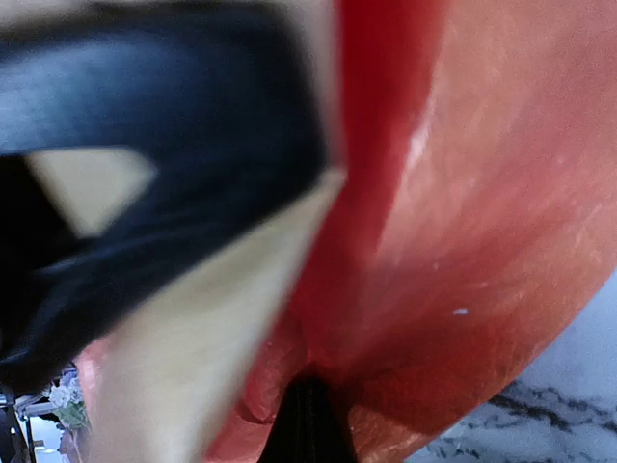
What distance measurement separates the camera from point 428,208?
0.072 meters

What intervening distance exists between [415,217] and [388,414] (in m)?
0.052

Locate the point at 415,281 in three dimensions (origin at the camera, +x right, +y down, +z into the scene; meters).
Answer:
(0.028, 0.013, 0.075)

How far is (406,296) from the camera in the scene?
0.251ft

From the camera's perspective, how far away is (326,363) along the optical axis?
0.090m

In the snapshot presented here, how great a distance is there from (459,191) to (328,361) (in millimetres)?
58

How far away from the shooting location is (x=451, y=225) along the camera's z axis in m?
0.070

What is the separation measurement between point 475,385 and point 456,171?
4.9cm

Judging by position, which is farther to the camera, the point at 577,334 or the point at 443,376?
the point at 443,376

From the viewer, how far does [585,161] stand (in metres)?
0.048

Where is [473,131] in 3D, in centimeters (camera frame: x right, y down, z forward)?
(3.8, -2.1, 6.4)

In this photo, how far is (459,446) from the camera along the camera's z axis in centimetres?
6.2

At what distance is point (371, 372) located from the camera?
8.1 centimetres

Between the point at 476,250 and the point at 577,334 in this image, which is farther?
the point at 476,250

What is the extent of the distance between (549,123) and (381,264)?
0.052m

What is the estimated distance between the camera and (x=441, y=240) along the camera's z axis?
0.072m

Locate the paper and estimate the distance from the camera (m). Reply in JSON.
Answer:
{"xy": [463, 222], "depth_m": 0.068}
